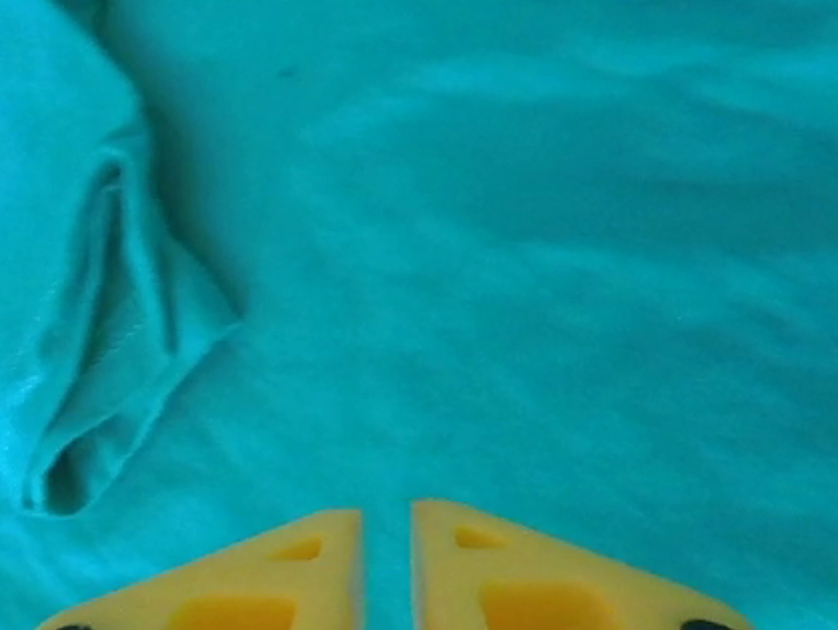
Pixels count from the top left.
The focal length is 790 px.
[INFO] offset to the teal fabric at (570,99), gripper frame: 30 mm to the right, then 39 mm up, then 56 mm forward
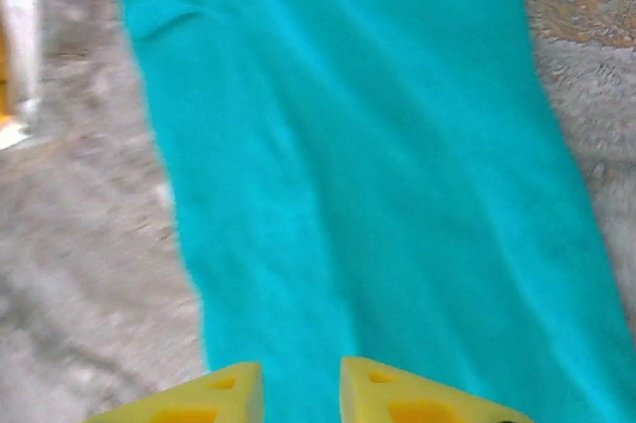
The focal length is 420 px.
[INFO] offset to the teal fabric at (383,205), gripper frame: 35 mm to the right, then 3 mm up, then 91 mm forward
